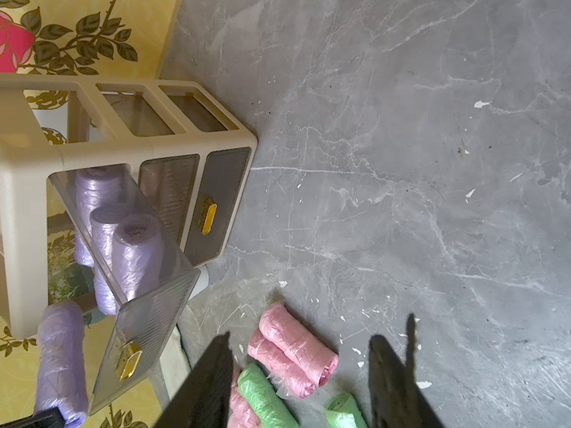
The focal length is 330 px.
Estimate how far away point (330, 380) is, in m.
0.401
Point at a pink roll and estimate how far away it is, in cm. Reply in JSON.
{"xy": [279, 325], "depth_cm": 41.1}
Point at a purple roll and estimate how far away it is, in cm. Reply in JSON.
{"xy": [62, 374], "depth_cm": 27.7}
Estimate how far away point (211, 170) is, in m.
0.394
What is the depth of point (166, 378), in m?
0.708
